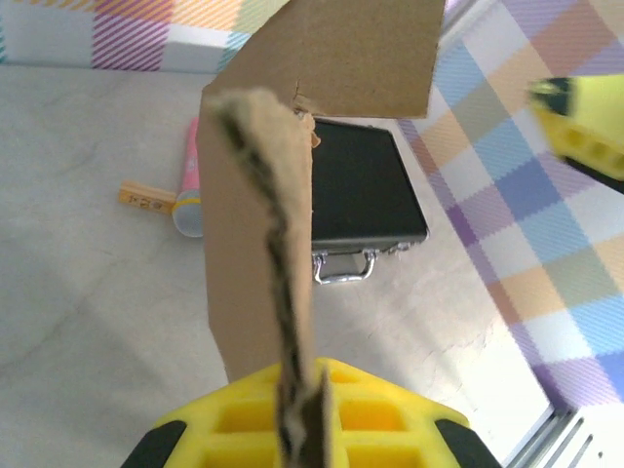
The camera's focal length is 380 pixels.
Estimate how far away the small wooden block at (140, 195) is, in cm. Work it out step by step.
Physical span ≈ 5.8 cm
Endpoints: (120, 190), (173, 205)
Span in the image = √((173 - 120)² + (205 - 190)²) = 55 px
Depth = focal length · physical span / span in the image = 380 · 5.8 / 55 = 40.1 cm
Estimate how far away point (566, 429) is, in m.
0.656
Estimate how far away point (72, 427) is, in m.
0.333
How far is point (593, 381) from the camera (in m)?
0.666
